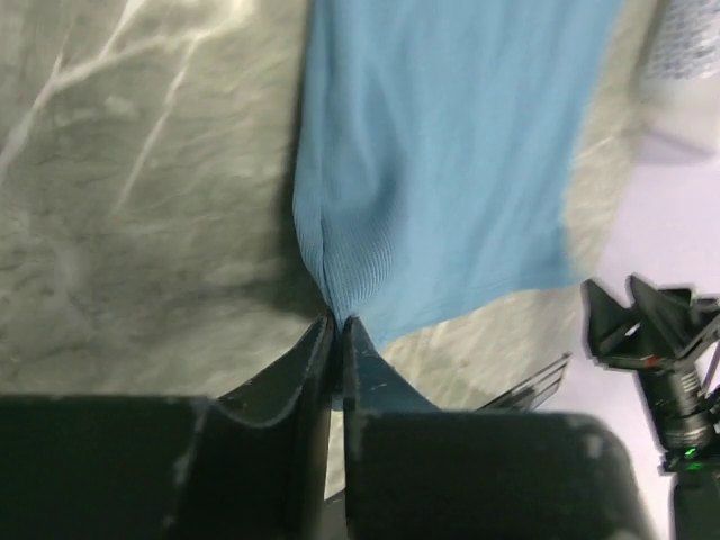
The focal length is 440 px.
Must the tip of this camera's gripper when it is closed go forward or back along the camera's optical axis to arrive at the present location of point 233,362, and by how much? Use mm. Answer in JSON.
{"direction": "forward", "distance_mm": 44}

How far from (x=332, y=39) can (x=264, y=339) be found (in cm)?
13.1

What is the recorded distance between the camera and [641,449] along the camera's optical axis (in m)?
0.712

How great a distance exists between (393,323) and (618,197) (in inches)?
22.38

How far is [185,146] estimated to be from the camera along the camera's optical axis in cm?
14.6

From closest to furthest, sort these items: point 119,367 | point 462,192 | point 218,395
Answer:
point 119,367, point 218,395, point 462,192

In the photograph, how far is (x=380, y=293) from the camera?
0.212 meters

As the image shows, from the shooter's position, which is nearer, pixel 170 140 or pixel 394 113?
pixel 170 140

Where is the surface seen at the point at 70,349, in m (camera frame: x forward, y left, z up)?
(0.139, 0.092, -0.024)

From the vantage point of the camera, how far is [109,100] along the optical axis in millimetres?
125

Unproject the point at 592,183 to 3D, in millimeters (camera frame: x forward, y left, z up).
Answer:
(532, -285, 108)

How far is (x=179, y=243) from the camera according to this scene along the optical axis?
0.511ft

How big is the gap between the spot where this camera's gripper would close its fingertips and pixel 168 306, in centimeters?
6.5

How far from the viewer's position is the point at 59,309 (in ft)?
0.436

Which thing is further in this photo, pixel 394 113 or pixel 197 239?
pixel 394 113

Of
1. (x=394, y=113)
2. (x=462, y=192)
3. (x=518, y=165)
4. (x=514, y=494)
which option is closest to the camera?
(x=514, y=494)

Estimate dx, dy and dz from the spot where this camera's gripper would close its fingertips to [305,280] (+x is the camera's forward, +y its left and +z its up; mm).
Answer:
(61, 19, 14)

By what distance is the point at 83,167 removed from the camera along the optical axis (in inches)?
4.94

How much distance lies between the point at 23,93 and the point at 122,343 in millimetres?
81

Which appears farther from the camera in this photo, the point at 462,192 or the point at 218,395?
the point at 462,192

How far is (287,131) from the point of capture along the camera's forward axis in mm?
174

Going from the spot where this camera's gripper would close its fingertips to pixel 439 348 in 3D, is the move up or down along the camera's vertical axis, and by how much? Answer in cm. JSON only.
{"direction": "down", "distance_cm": 4.2}

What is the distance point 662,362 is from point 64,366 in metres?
0.463

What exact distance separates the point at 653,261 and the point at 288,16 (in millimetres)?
731

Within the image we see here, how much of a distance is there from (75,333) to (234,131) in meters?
0.086

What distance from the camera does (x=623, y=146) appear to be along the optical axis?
592 millimetres

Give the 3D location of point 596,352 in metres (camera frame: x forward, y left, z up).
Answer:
(0.443, -0.242, -0.081)
